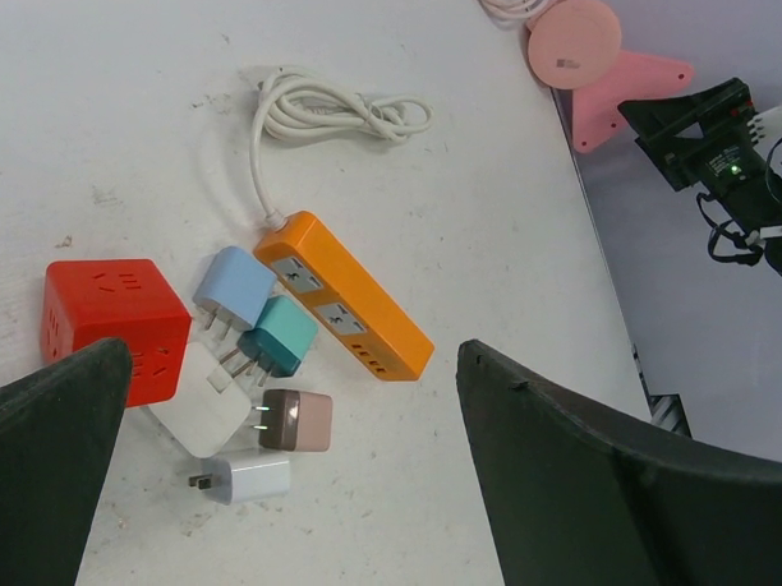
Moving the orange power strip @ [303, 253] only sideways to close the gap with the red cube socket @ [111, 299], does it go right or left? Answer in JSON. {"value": "left"}
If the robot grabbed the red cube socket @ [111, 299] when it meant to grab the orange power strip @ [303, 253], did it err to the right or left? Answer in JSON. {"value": "left"}
